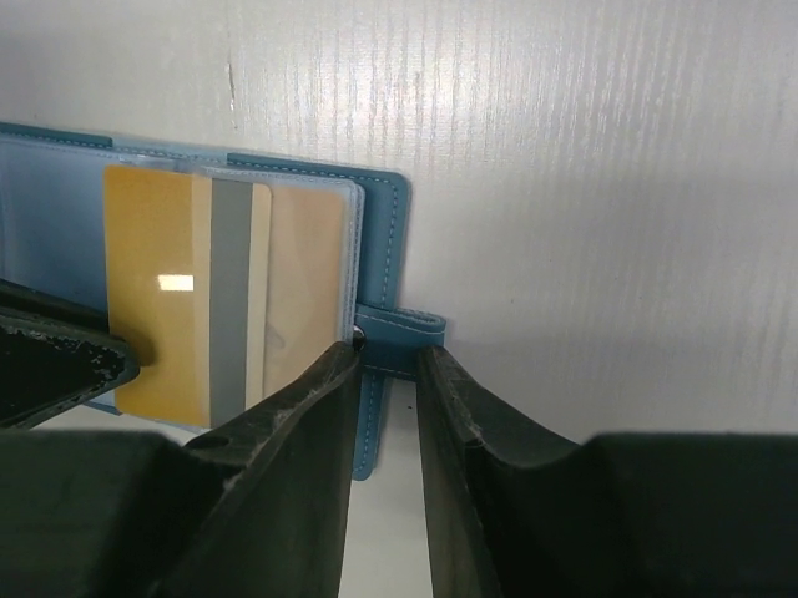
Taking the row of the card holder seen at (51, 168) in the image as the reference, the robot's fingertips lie below it.
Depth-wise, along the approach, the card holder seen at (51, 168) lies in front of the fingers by 58 millimeters.
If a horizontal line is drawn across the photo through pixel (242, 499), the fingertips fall above it.
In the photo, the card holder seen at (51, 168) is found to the left of the gripper.
